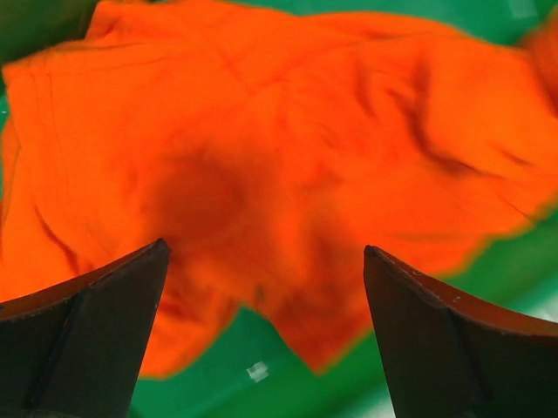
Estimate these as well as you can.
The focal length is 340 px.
The distance between the lens and the t-shirt seen at (279, 148) is 18.4 centimetres.
Point (162, 152) lies at roughly 17.8 centimetres from the camera.
The range from the camera to point (375, 206) is 20.2 centimetres.
Looking through the camera, point (187, 357) is about 20.3 centimetres away.
The segment joining point (162, 152) and the t-shirt seen at (279, 148) has a length of 6.2 centimetres.
Measured from the camera, the farther of point (362, 311) and point (530, 293) is point (362, 311).
Looking through the camera, point (125, 161) is about 17.8 centimetres away.
Going straight from point (366, 273) to point (187, 357) covers 12.3 centimetres.
